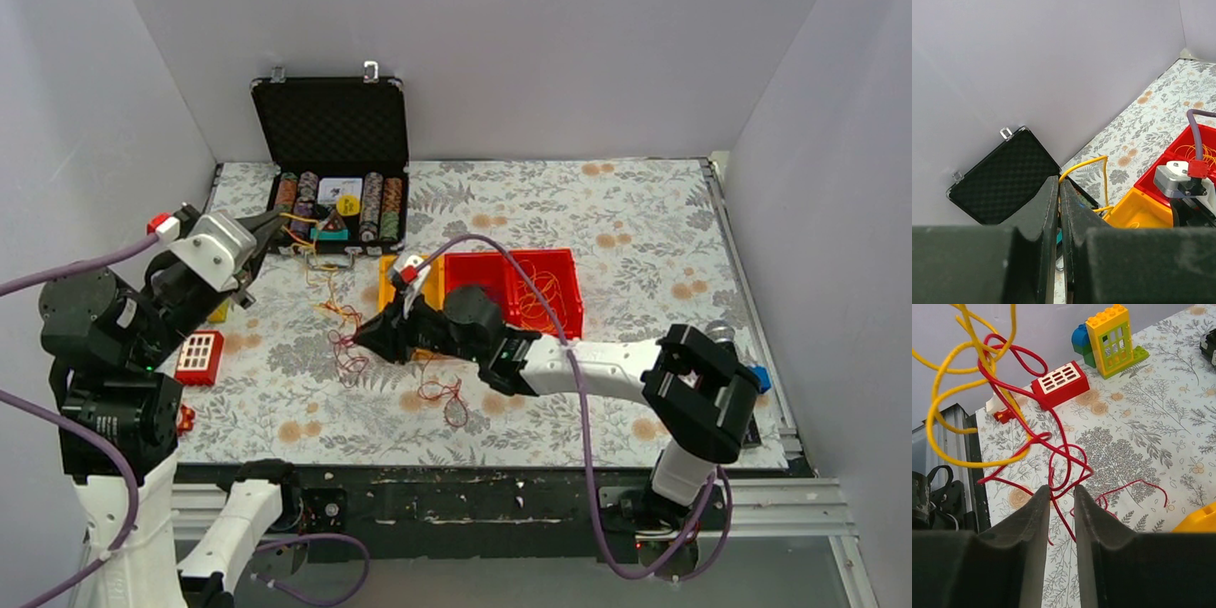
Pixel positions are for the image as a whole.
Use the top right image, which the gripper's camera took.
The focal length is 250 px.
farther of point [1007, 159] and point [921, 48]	point [1007, 159]
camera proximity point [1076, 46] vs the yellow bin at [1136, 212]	the yellow bin at [1136, 212]
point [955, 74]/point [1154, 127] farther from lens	point [1154, 127]
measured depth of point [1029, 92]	72.6 cm
